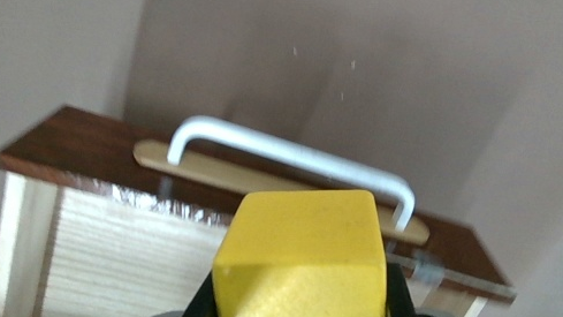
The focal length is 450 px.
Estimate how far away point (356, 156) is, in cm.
45.8
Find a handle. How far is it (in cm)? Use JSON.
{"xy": [244, 138], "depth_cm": 27.8}
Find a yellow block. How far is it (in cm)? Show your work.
Position in the image: (301, 264)
Edges: (215, 293), (385, 293)
Span in the image = 385 − 215 = 170 px
Real span ≈ 4.8 cm
Distance from the camera = focal length × real span / span in the image = 450 × 4.8 / 170 = 12.7 cm
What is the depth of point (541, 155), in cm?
47.5
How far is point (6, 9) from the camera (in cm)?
37.2
